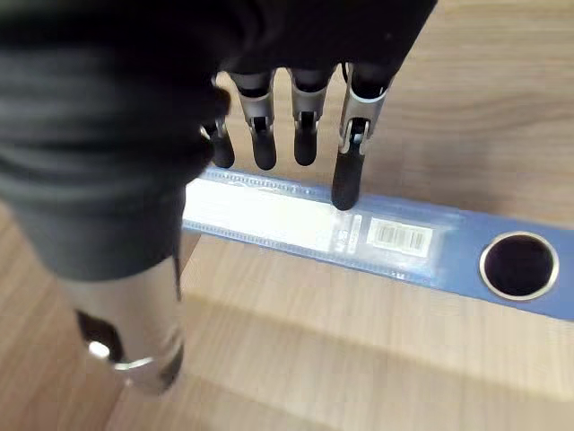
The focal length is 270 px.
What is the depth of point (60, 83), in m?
0.043
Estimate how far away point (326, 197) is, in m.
0.163
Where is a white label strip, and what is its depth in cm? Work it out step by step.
Position in the image: (411, 240)
Opposite edges: (397, 250), (402, 224)
Apparent size = sqrt((402 - 397)^2 + (250 - 224)^2) = 26 px
True size: about 1.5 cm
Distance from the camera = focal length * true size / apparent size = 270 * 1.5 / 26 = 15.6 cm
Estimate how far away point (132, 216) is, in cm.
6.0
